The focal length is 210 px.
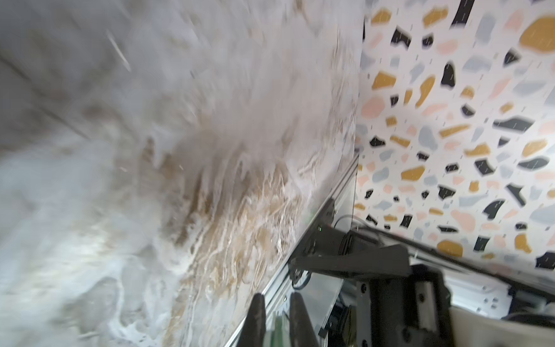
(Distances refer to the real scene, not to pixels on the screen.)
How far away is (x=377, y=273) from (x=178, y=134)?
174 mm

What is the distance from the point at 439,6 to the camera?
424mm

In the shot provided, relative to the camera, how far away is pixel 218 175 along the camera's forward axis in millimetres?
203

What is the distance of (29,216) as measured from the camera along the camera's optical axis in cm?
10.6

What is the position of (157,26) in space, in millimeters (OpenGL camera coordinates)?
(-76, 87, -139)

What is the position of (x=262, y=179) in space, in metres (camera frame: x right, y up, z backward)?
(-0.019, -0.008, -0.262)

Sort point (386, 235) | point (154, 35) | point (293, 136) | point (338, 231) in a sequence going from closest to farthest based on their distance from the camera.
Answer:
point (154, 35) < point (293, 136) < point (338, 231) < point (386, 235)

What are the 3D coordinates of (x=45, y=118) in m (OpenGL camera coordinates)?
(-0.114, 0.025, -0.106)

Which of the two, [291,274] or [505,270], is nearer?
[291,274]

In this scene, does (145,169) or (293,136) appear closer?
(145,169)

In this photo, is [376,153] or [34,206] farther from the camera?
[376,153]

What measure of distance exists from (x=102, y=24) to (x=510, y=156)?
0.706 m

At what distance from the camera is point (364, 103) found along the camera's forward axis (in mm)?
571

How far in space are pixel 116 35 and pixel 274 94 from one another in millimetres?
155

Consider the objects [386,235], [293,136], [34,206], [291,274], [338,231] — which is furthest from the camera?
[386,235]

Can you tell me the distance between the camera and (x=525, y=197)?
48.8 cm

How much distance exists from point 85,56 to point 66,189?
0.219ft

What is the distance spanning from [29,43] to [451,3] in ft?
1.949

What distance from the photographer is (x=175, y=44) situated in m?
0.150

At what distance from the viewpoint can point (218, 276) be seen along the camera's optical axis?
0.753ft

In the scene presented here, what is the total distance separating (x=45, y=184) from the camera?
10.9 centimetres

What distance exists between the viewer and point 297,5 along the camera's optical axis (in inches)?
10.08

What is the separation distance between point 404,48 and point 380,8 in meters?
0.095
